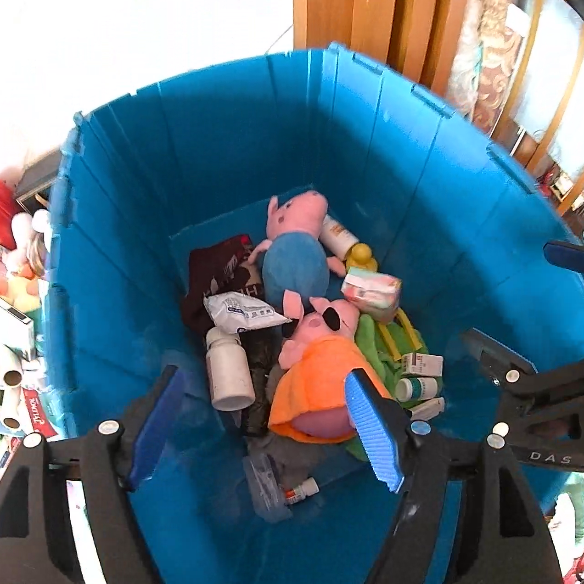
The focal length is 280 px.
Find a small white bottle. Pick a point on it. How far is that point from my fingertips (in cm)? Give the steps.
Where the fingertips would meet: pixel (261, 371), depth ≈ 13.1 cm
Small white bottle: pixel (231, 385), depth ≈ 30.5 cm
Ahead = object depth - fingertip depth = 30.5 - 13.1 = 17.4 cm
Right of the fingertips ≈ -3.4 cm
Down from the fingertips ≈ 6.4 cm
Straight-line distance = sqrt(ahead^2 + right^2 + down^2) = sqrt(17.4^2 + (-3.4)^2 + 6.4^2) = 18.8 cm
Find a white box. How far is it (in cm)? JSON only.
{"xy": [424, 365], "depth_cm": 34.6}
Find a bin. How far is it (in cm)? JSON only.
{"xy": [177, 166], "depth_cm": 40.5}
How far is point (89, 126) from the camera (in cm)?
26.0
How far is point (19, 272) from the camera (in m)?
0.398
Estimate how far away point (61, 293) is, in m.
0.135
